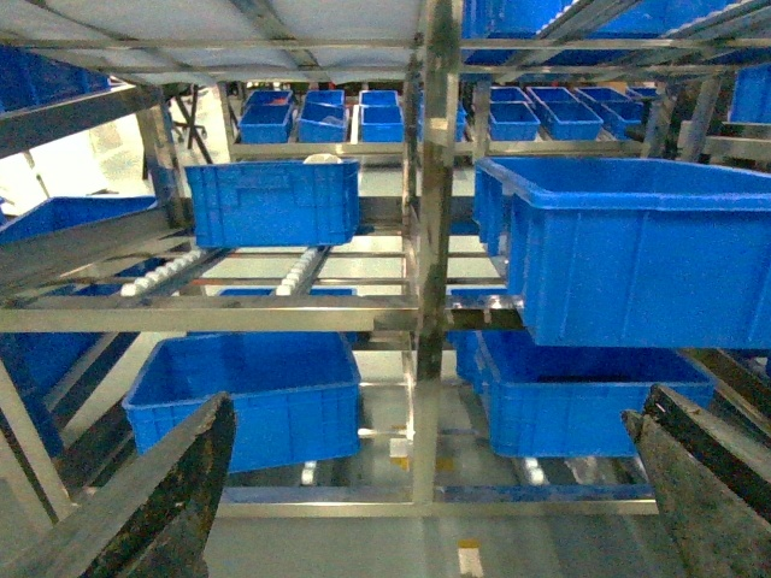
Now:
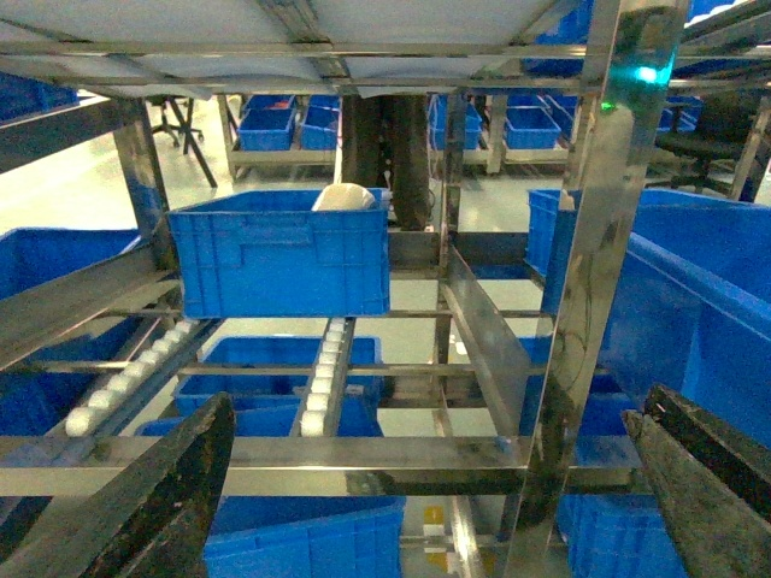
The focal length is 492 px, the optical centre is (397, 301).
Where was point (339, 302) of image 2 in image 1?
[311, 234]
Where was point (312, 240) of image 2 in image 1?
[291, 185]
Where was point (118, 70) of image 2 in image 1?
[146, 61]
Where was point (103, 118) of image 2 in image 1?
[129, 102]
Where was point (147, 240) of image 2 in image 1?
[163, 203]
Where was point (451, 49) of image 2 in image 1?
[376, 42]
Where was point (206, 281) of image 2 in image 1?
[212, 218]
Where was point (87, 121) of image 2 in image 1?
[116, 104]
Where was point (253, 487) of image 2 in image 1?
[243, 327]
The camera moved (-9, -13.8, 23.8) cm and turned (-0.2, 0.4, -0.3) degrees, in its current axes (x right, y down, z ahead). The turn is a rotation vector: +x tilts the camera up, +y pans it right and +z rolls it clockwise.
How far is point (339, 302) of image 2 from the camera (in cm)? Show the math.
Same point in image 1: (311, 234)
Lens distortion: small
Without the rotation = (311, 234) rotated by (0.2, -0.4, 0.3) degrees = (308, 232)
Parallax in y = 232 − 302 = -70 px
Pixels from centre = 232 − 301 = -69 px
Depth = (focal length × move down − pixels from centre × move ahead) / parallax = (492 × (-13.8) − (-69) × 23.8) / (-70) = (-6789.6 − (-1642.2)) / (-70) = -5147.4 / (-70) = 73.5 cm
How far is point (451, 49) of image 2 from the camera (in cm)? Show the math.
Same point in image 1: (376, 42)
Lens distortion: small
Without the rotation = (376, 42) rotated by (0.2, -0.4, 0.3) degrees = (374, 40)
Parallax in x = 374 − 451 = -77 px
Pixels from centre = 374 − 397 = -23 px
Depth = (focal length × move right − pixels from centre × move ahead) / parallax = (492 × (-9) − (-23) × 23.8) / (-77) = (-4428 − (-547.4)) / (-77) = -3880.6 / (-77) = 50.4 cm
